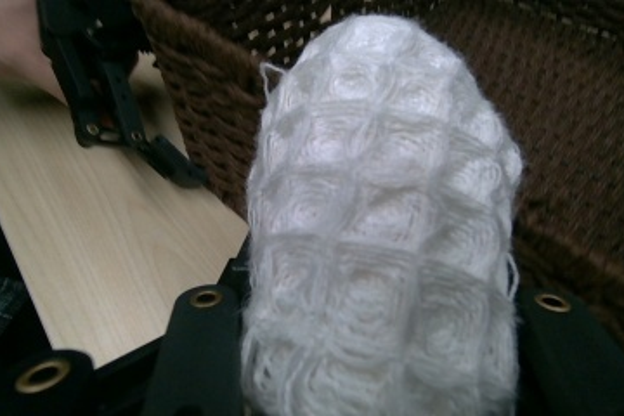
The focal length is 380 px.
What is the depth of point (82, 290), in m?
0.211
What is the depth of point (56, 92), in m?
0.222
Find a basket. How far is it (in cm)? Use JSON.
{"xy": [574, 63], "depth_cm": 34.8}
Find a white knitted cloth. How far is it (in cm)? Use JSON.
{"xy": [387, 172], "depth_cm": 6.6}
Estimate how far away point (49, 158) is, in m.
0.264
